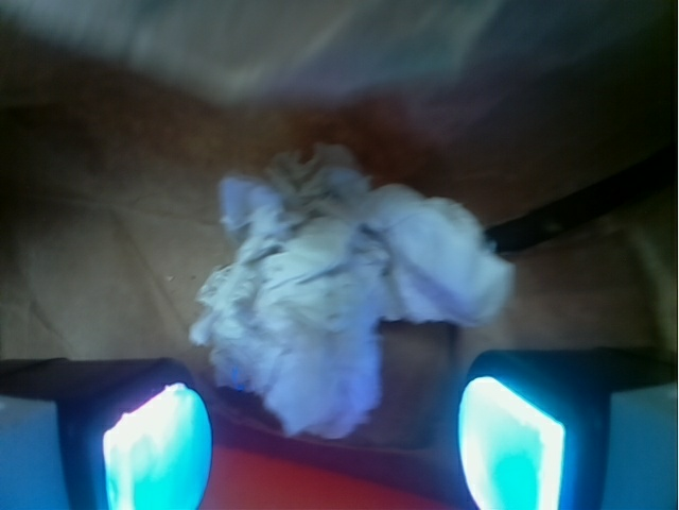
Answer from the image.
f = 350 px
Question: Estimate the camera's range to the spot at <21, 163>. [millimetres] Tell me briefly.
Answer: Approximately 90 millimetres.

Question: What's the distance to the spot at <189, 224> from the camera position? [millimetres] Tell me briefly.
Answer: Looks like 104 millimetres.

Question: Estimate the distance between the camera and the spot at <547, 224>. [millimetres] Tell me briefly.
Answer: Roughly 74 millimetres.

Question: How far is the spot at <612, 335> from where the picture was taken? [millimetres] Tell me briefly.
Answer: That's 68 millimetres.

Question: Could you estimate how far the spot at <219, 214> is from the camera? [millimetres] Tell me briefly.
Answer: The depth is 106 millimetres.

